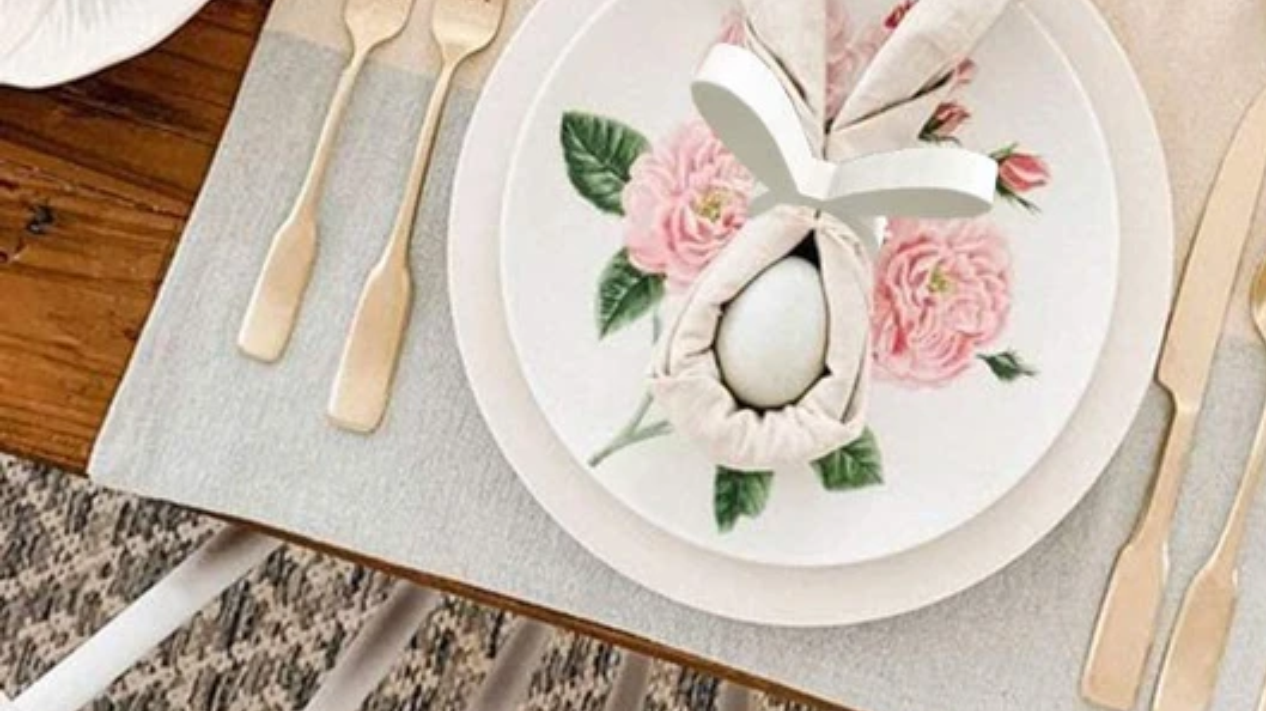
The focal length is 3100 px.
[request] How far do you reckon the pink rose print plate at (929, 302) is from the gold knife at (1185, 400)? (in cm)
[reply] around 10.7 cm
[request] How far from the camera would you say the gold knife at (1185, 400) is? (in cm)
[reply] around 117.3 cm
[request] Depth of the pink rose print plate at (929, 302) from the viewer? (in cm)
[reply] around 115.0 cm
